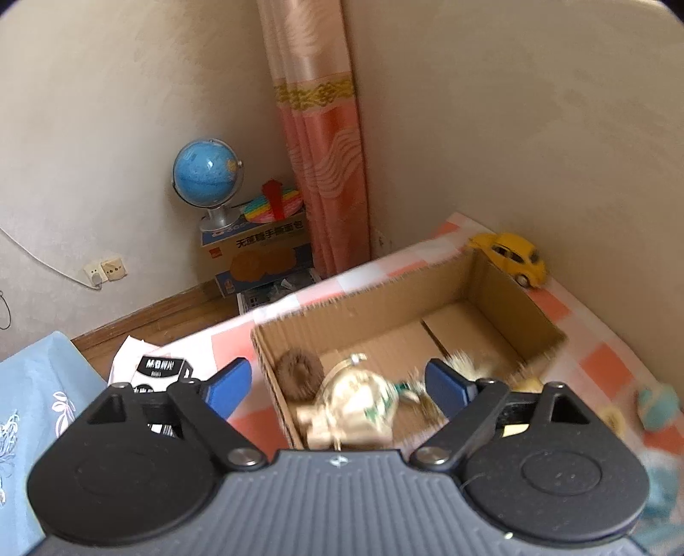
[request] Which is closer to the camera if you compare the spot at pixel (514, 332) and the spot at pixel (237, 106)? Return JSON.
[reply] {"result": "spot at pixel (514, 332)"}
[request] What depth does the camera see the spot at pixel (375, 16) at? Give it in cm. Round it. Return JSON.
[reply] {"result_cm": 44}
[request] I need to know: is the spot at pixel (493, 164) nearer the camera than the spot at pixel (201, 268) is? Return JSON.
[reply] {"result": true}
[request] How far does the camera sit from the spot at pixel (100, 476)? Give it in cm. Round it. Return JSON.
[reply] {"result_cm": 4}
